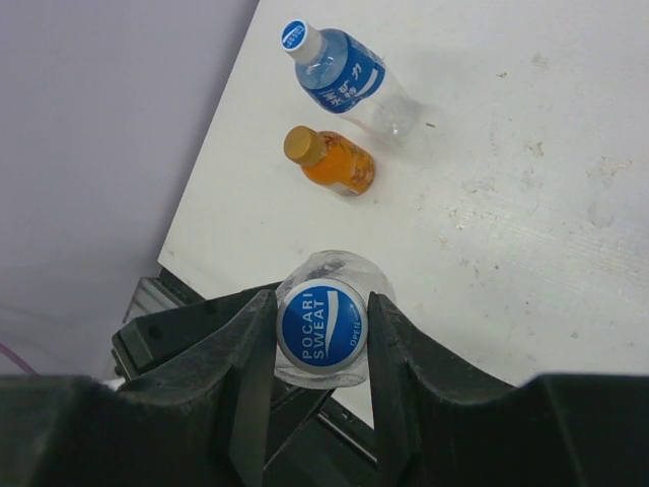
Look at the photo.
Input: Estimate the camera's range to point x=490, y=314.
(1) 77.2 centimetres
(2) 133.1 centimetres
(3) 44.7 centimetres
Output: 3
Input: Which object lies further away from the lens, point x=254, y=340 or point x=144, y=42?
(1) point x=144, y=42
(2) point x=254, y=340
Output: 1
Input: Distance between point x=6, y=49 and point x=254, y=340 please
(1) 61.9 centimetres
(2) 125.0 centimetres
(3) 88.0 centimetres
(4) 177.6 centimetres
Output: 1
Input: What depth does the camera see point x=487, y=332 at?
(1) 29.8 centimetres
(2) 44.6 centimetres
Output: 2
